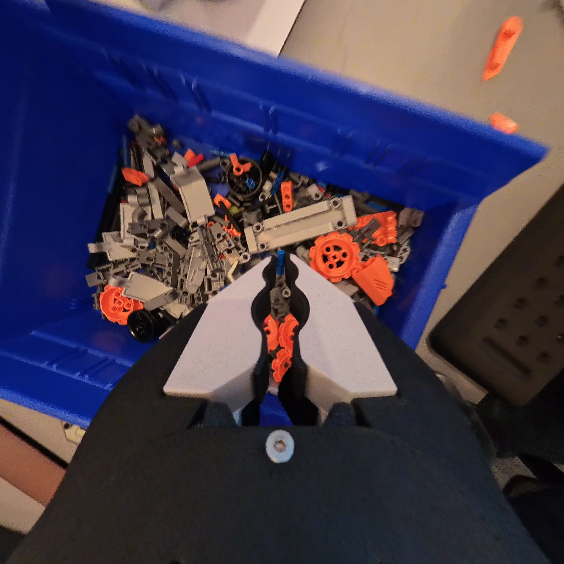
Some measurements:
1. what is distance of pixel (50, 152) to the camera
Pixel (50, 152) sits about 15.9 centimeters away.
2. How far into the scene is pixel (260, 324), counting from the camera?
It's 10.1 centimeters away.
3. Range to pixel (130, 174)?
It's 20.1 centimeters away.
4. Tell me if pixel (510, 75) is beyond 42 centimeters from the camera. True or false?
False.
